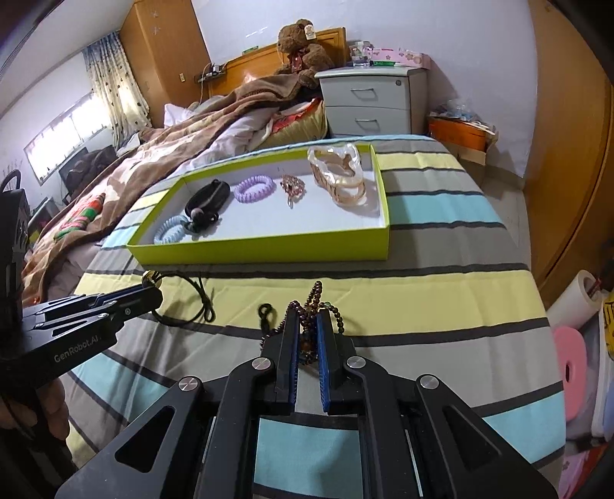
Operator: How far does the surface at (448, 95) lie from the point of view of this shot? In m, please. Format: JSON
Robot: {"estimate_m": 0.832}
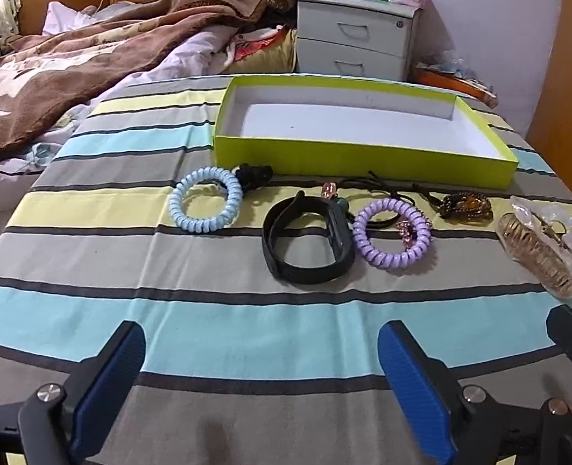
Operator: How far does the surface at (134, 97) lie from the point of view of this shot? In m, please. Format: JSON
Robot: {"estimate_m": 0.389}
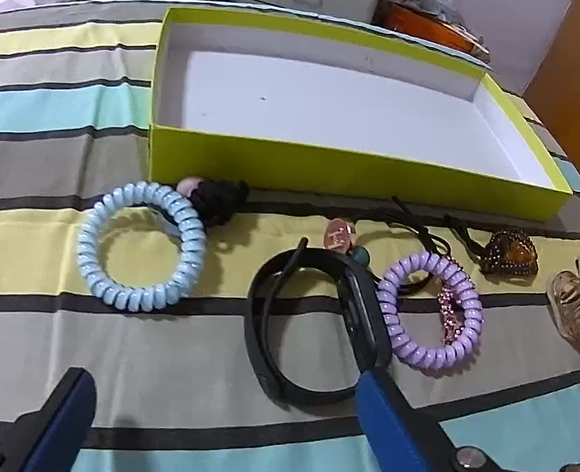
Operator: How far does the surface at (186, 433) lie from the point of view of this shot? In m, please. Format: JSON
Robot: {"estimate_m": 0.125}
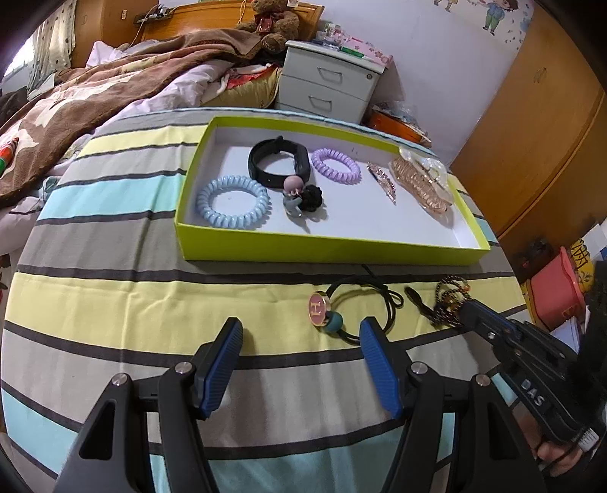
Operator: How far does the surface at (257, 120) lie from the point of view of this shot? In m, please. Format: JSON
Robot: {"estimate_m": 0.202}
